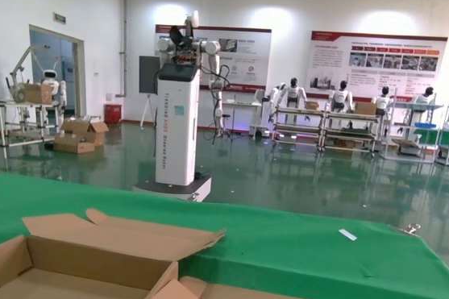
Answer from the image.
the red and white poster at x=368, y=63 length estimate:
2435 millimeters
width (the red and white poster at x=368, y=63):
1138 millimeters
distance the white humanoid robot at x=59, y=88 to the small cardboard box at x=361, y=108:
5270 millimeters
